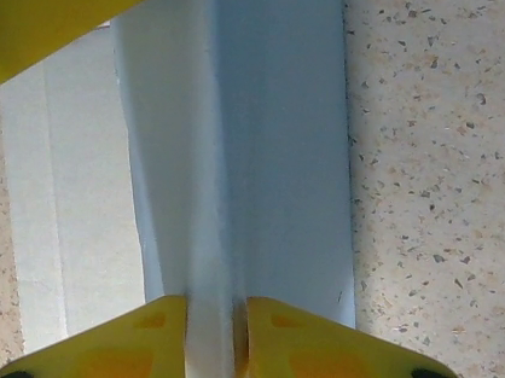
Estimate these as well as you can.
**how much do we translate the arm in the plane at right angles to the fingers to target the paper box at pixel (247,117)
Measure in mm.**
right: 6 mm; up: 35 mm

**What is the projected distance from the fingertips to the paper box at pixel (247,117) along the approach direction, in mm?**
roughly 19 mm

